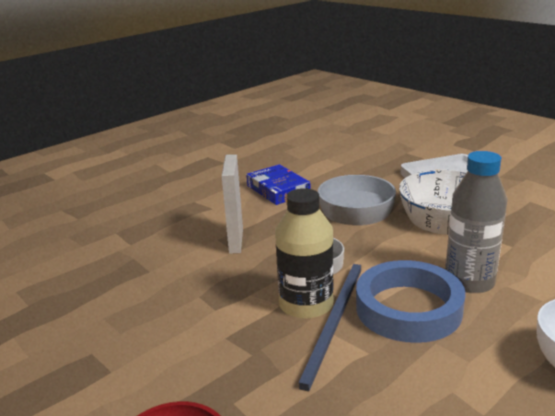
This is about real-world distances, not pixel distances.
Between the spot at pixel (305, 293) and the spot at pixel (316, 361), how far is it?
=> 7cm
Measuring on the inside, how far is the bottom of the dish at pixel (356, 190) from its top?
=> 2cm
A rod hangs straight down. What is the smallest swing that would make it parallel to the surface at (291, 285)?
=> 0°
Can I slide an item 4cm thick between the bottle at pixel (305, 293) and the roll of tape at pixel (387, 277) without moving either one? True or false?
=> false
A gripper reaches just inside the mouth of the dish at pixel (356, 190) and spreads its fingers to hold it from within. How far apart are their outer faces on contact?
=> 9cm
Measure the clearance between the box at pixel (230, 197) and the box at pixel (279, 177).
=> 7cm
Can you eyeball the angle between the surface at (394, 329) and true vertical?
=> 0°
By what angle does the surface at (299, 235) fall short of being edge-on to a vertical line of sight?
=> 31°
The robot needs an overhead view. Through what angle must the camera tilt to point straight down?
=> 63°
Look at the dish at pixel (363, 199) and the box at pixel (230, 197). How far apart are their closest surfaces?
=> 10cm
